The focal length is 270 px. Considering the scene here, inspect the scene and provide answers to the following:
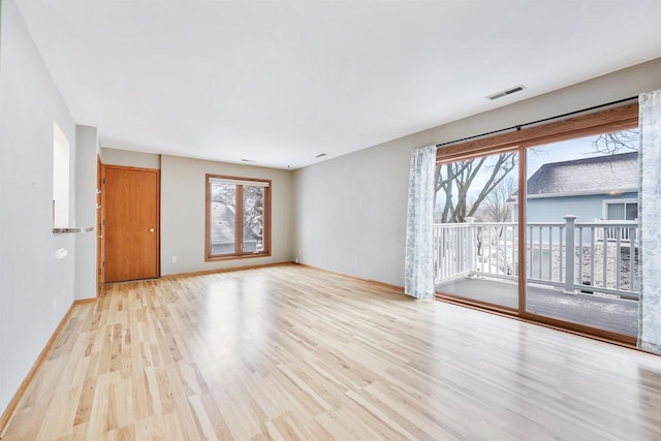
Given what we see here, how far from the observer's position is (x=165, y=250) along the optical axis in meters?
5.24

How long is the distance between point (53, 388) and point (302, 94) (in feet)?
9.81

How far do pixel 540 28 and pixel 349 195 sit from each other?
3.67 metres

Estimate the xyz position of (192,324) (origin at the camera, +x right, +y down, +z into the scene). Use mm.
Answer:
(-1454, 1100, 2857)

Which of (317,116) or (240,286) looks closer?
(317,116)

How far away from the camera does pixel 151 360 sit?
211cm

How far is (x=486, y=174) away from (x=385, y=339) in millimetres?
3566

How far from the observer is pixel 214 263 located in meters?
5.81

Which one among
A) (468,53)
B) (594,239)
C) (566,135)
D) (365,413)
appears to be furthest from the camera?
(594,239)

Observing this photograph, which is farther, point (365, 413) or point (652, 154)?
point (652, 154)

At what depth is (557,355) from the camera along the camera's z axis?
7.24ft

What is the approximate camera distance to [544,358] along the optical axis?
7.08 feet

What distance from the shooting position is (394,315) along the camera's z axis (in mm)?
3150

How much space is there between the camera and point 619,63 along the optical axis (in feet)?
7.30

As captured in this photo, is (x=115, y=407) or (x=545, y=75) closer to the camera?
(x=115, y=407)

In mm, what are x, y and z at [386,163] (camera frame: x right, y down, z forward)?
(933, -942, 4492)

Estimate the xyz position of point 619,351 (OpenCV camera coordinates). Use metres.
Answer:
(2.41, 1.10, 2.27)

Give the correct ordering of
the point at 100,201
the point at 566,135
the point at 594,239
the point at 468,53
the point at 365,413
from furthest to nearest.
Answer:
the point at 100,201
the point at 594,239
the point at 566,135
the point at 468,53
the point at 365,413

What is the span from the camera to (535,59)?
2.14 meters

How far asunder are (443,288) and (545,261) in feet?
4.88

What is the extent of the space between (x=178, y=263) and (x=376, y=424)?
5097 mm

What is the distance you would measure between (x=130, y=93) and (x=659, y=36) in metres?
4.38

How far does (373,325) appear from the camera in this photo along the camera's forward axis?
285 centimetres
